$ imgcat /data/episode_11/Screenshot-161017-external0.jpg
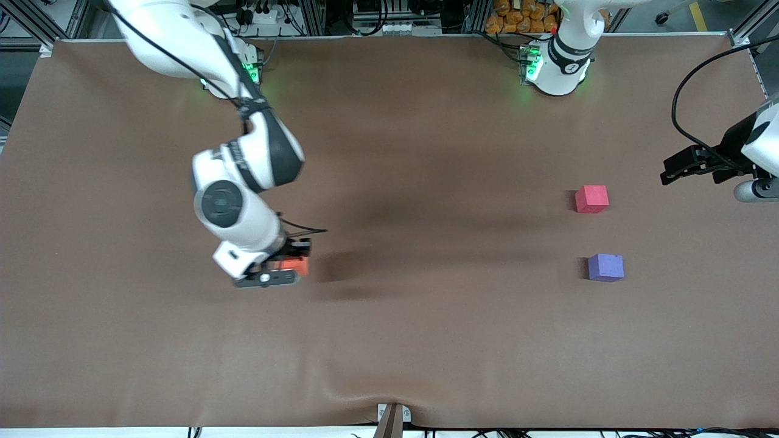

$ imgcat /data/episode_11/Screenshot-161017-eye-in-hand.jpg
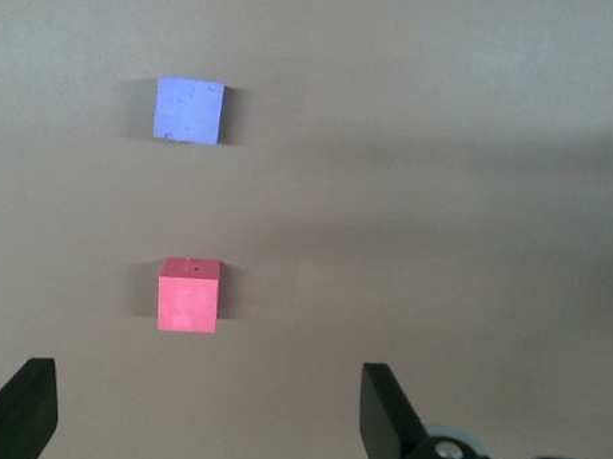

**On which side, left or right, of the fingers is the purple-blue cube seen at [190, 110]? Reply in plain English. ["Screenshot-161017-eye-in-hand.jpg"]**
Aligning the TCP with the purple-blue cube seen at [190, 110] requires a shift to the left.

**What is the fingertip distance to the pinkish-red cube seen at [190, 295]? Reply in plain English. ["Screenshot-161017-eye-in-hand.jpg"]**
The distance from the fingertips to the pinkish-red cube seen at [190, 295] is 37 cm.

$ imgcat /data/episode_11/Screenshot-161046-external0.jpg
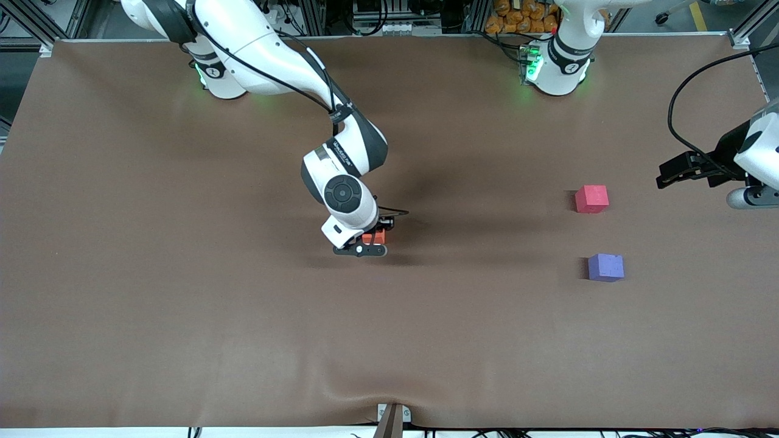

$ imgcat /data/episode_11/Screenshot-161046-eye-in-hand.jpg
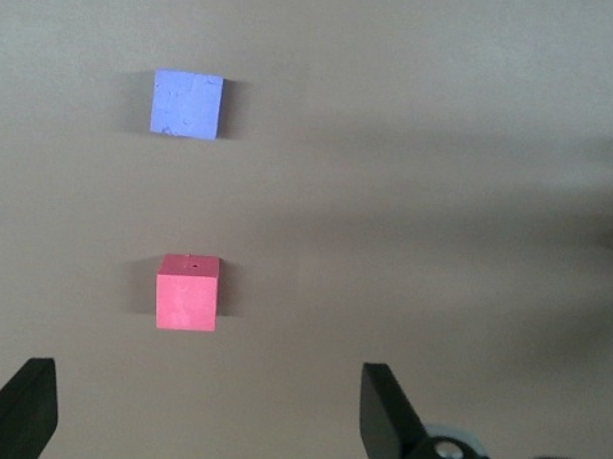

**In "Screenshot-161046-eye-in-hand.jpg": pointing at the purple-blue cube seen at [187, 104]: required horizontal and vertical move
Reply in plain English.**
The planar move that aligns the end effector with the purple-blue cube seen at [187, 104] is 4 cm to the left and 12 cm up.

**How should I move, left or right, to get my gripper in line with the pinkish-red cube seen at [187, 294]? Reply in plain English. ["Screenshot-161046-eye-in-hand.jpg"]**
The pinkish-red cube seen at [187, 294] is positioned to the gripper's left.

